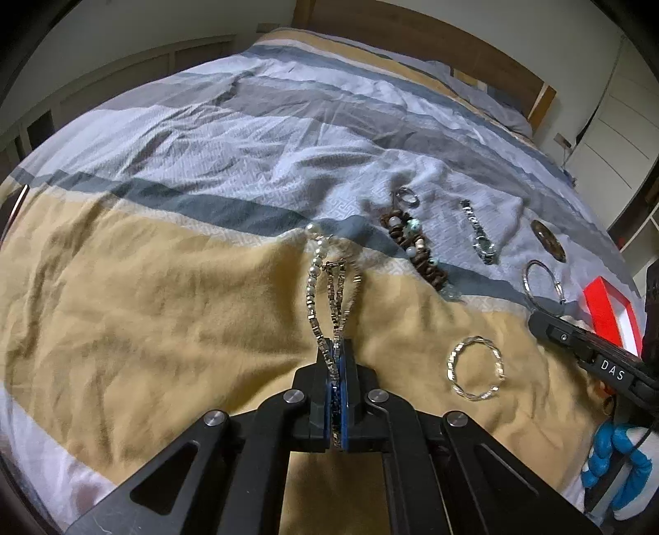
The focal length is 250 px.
[request] How much distance separates the camera from pixel (430,233)?
[reply] The camera is 20.0 cm from pixel (430,233).
[request] Tell me whether the bedspread at (164,288) is closer to the camera than pixel (222,163). (Y/N)
[reply] Y
[request] Pixel (508,242) vs pixel (164,151): is the first one farther from the camera? (Y/N)
[reply] Y
[request] So how far away from us is pixel (307,368) in this picture?
[reply] Roughly 10.0 cm from the viewpoint.
[request] Depth check: is pixel (532,144) in front of pixel (235,180) from the camera's point of view? (Y/N)
[reply] N
